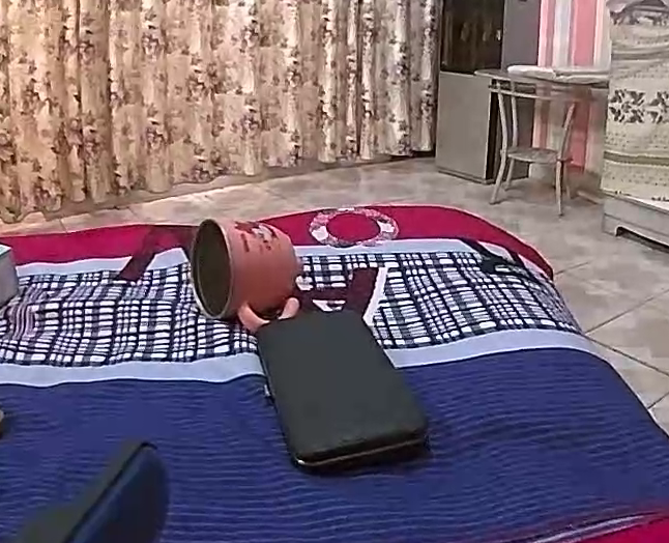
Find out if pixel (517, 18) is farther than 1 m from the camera Yes
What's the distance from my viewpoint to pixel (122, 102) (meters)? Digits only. 2.45
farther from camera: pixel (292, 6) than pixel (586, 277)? Yes
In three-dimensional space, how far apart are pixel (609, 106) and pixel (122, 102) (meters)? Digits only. 1.89
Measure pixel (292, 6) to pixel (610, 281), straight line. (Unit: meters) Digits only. 1.82
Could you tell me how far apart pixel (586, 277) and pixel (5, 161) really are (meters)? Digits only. 2.16
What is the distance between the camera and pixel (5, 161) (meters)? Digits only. 2.26
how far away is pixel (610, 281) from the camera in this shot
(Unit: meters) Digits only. 1.82
